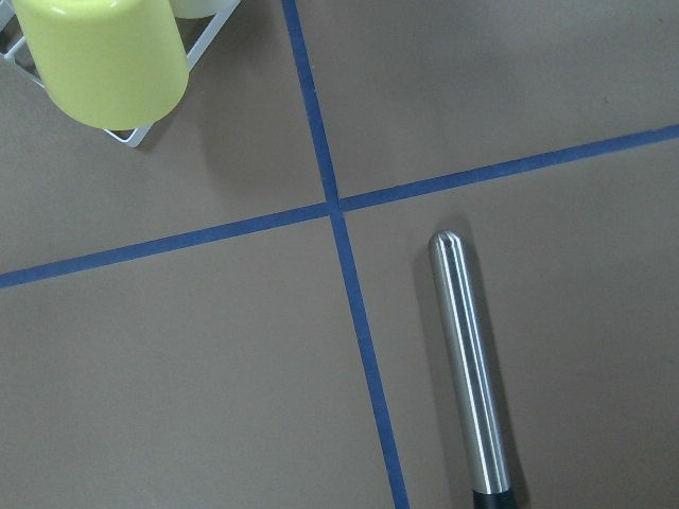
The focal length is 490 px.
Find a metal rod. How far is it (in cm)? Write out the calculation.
Pixel: (486, 460)
Endpoints: (452, 367), (485, 361)
Size in the image = √((485 - 452)² + (367 - 361)²) = 34 px
Physical size ≈ 2.2 cm
Distance from the camera = focal length × physical size / size in the image = 490 × 2.2 / 34 = 31.7 cm
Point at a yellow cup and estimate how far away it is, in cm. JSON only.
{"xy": [109, 57], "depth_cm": 22.2}
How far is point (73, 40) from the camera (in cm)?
21.0
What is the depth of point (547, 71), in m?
0.351
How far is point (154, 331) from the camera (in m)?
0.345
